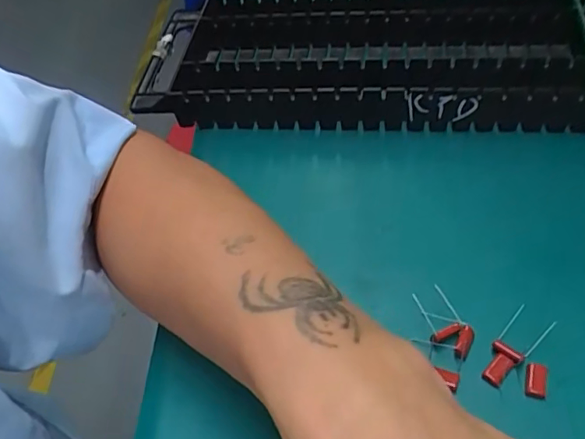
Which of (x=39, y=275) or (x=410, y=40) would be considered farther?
(x=410, y=40)

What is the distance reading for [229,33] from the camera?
457 millimetres

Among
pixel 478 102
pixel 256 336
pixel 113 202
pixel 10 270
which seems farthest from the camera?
pixel 478 102

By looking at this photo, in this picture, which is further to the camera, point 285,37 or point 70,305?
point 285,37

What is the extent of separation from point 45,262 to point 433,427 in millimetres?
182

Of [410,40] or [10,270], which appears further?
[410,40]

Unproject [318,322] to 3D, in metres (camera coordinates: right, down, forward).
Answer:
(0.009, 0.035, 0.181)

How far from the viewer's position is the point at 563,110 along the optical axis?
36.8 cm

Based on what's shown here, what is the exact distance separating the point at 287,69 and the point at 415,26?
4.57 inches

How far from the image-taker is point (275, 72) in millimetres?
410

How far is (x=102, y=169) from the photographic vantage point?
0.866 ft

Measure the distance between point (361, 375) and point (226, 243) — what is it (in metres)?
0.087

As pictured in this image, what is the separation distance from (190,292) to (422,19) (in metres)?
0.319

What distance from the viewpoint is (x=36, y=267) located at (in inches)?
9.45

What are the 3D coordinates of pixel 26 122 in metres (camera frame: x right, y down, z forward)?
(-0.116, -0.042, 0.235)

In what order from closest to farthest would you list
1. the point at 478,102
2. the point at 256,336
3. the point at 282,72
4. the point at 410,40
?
the point at 256,336, the point at 478,102, the point at 282,72, the point at 410,40

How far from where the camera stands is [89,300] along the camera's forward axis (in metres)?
0.263

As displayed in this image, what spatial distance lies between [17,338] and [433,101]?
289 mm

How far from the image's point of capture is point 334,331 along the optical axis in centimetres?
17.8

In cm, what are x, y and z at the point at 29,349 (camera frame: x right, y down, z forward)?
(-12.9, 6.4, 26.1)

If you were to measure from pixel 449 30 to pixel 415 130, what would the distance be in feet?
0.349

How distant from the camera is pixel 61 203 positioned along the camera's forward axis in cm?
24.8

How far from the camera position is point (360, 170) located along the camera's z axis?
0.389 meters
